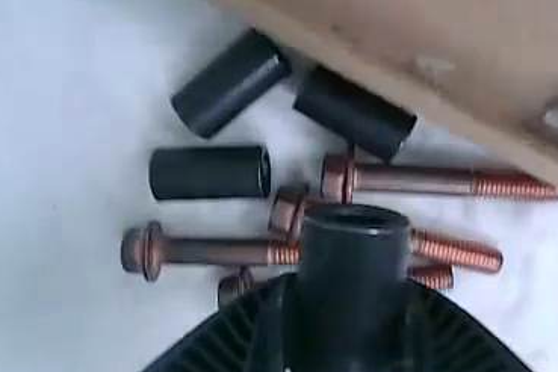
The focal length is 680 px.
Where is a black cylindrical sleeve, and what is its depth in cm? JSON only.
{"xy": [348, 345], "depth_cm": 12.2}
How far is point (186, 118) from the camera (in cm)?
19.9
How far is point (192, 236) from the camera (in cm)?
22.4
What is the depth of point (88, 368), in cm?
23.7
